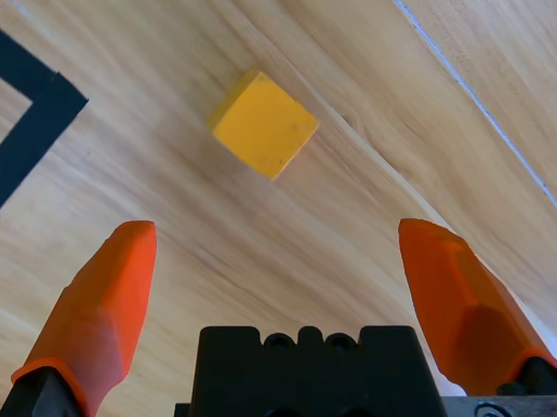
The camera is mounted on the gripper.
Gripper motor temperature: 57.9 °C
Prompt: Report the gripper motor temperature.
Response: 57.9 °C

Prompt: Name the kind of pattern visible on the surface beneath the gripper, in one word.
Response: Woodgrain

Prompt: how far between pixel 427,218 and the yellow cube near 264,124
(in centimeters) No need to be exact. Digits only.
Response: 14

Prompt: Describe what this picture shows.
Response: A gripper with two orange fingertips is open over a wooden surface with a yellow cube on it and black tape off to one side.

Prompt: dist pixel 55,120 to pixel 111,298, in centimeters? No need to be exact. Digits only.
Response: 15

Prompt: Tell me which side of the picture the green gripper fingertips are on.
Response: The gripper fingertips are orange, not green, and there is one on each side.

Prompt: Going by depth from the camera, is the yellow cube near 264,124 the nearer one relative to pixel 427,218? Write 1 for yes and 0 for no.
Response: 1

